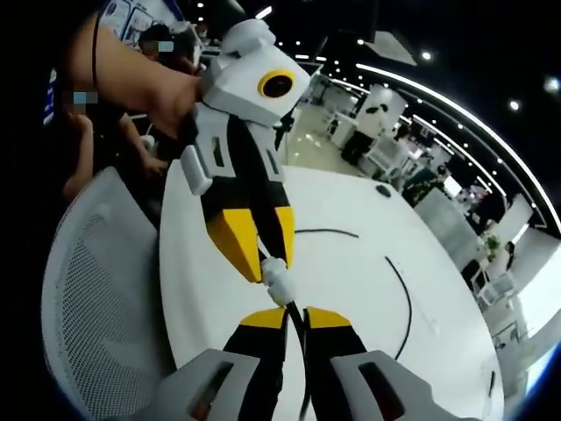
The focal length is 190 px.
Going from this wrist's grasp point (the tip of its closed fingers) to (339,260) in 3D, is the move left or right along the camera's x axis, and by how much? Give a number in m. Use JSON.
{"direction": "right", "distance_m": 0.116}

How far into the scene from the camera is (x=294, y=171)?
2.160ft

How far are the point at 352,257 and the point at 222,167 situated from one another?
0.422 meters

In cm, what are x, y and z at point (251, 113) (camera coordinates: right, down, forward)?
(-2.9, -8.0, 12.4)

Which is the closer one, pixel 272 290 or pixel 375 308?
pixel 272 290

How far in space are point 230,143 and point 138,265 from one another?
248mm

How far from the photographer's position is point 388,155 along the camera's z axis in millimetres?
2429

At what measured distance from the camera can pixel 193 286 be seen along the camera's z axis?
0.840 ft

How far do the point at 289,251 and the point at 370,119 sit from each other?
3.653 meters

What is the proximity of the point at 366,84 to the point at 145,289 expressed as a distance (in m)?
6.713

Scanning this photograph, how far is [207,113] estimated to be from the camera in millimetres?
103

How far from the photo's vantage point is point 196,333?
20.6cm

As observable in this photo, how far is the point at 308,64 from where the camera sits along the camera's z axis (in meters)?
0.443

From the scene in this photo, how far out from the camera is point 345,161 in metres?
3.589

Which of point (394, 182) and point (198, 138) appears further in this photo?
point (394, 182)

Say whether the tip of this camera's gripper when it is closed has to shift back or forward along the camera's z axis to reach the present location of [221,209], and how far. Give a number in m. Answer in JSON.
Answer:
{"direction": "back", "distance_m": 0.031}

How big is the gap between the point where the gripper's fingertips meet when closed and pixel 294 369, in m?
0.193

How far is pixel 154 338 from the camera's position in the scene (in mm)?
173

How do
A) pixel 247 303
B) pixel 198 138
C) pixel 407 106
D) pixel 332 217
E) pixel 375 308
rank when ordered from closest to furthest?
1. pixel 198 138
2. pixel 247 303
3. pixel 375 308
4. pixel 332 217
5. pixel 407 106

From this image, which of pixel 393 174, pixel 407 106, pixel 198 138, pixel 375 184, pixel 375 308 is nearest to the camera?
pixel 198 138

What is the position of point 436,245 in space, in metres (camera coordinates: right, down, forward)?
(0.785, 0.143, 0.755)

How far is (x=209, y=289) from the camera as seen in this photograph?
0.265 metres

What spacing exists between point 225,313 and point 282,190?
0.220 metres

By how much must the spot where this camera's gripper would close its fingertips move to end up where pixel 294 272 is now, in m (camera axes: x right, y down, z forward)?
(0.008, 0.044, 0.230)

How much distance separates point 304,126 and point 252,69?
15.935 ft

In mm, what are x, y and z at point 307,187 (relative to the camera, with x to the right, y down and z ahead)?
(61, -104, 610)

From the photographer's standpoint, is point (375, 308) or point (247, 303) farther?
point (375, 308)
